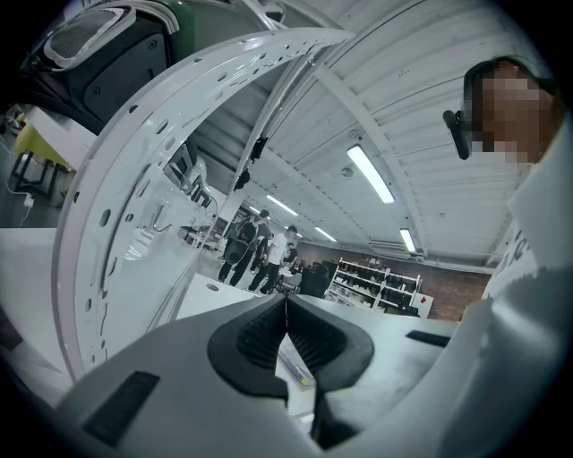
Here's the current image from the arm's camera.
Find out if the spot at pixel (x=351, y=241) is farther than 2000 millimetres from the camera yes
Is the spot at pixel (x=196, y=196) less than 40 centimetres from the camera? no
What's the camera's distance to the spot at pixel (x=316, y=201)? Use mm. 3690 millimetres
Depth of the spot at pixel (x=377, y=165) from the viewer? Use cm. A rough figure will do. 178 centimetres
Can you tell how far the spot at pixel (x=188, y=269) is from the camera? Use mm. 834 millimetres
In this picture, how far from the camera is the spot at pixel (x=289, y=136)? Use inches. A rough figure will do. 81 inches
